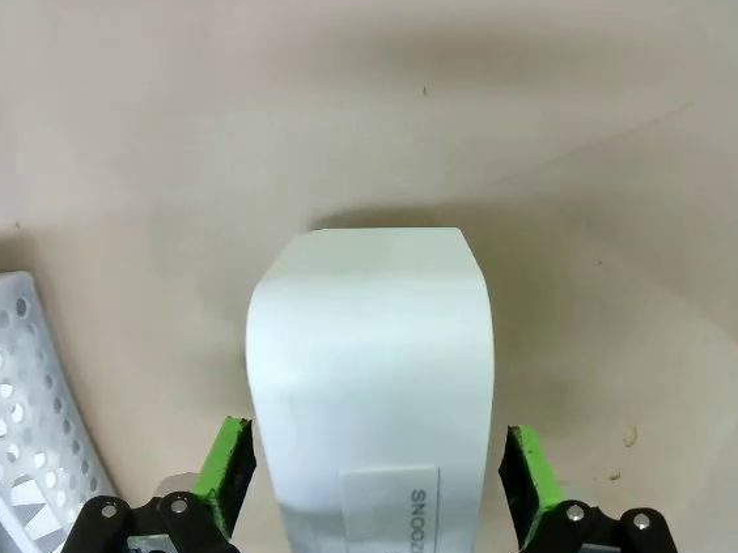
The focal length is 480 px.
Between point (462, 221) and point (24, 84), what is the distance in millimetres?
176

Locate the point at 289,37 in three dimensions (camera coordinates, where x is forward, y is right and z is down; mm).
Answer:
(130, -23, -72)

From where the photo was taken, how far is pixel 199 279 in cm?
16.3

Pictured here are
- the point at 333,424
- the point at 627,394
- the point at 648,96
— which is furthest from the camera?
the point at 627,394

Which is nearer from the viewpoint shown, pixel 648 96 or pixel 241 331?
pixel 648 96

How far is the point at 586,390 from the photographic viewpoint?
15.7cm

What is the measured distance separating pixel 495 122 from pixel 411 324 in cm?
7.2

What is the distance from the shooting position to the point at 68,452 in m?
0.179

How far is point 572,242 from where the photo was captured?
0.140m

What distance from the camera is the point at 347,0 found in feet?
0.405

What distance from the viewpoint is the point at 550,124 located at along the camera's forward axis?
129 millimetres

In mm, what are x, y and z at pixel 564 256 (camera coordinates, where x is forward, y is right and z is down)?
(142, 62, -6)

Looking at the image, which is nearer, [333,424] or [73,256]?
[333,424]

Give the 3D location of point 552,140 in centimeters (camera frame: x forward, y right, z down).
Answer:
(13.0, 5.4, -4.0)

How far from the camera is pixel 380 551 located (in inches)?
4.35

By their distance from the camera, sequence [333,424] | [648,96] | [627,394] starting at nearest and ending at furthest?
1. [333,424]
2. [648,96]
3. [627,394]

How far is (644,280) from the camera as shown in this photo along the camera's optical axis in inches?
5.53

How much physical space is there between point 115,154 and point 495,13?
0.134m

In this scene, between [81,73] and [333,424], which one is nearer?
[333,424]

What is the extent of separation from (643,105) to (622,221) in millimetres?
37

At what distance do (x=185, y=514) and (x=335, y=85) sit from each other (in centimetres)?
12.0

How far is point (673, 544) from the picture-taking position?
2.93 inches

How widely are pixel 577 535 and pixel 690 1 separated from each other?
0.496 ft
